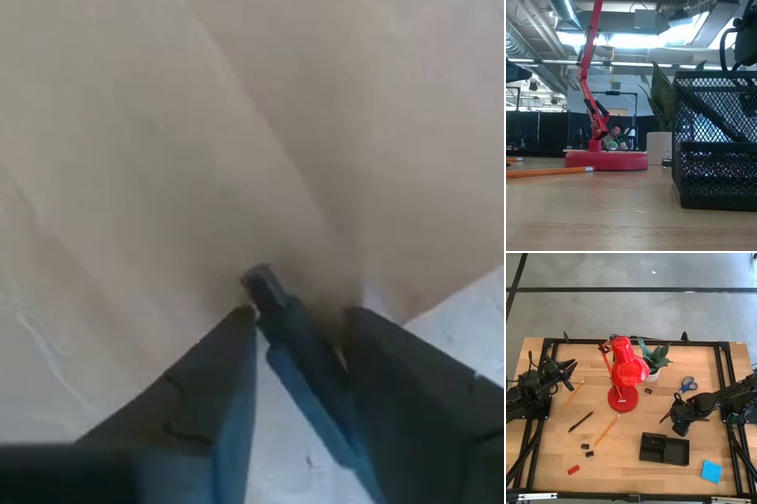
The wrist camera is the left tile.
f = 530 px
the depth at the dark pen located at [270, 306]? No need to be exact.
approximately 10 centimetres
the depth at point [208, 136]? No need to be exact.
approximately 9 centimetres
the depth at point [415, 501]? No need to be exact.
approximately 8 centimetres
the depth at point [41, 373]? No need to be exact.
approximately 10 centimetres
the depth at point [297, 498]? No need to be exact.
approximately 11 centimetres
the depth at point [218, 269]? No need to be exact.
approximately 10 centimetres
